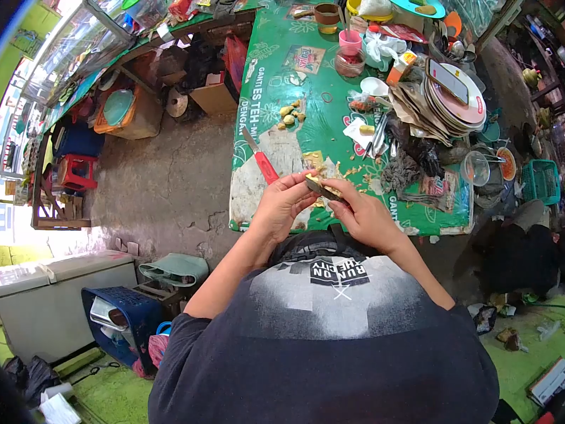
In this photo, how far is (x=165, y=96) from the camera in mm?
1301

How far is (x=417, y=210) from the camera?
0.502 m

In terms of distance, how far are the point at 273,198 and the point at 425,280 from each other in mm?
308

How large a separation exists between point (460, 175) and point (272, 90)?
0.617 m

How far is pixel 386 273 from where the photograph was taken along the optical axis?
0.798 feet

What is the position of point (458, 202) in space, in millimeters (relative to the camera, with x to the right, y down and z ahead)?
(509, -25, 478)

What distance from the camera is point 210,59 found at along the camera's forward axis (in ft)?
3.530

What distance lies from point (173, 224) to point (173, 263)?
318 mm

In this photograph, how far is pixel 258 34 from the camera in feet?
1.918

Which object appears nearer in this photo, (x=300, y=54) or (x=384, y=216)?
(x=384, y=216)

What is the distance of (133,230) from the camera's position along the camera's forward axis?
61.73 inches

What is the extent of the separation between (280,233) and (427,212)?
1.381ft

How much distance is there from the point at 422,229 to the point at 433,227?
0.039 metres

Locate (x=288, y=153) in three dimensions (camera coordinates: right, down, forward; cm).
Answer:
(1.4, -15.4, 56.4)

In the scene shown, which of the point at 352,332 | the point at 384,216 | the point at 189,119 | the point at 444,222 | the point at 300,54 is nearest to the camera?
the point at 352,332

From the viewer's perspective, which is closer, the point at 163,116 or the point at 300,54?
the point at 300,54

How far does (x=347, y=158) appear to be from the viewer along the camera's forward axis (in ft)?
1.766

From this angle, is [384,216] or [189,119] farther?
[189,119]

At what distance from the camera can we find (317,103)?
1.807 feet

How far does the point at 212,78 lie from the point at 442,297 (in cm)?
143.8

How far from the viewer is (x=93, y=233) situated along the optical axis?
5.598 feet

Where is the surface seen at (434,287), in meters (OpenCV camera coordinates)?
(0.279, 0.144, 0.314)

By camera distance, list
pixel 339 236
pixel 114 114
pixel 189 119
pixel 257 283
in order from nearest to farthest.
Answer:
pixel 257 283 < pixel 339 236 < pixel 114 114 < pixel 189 119
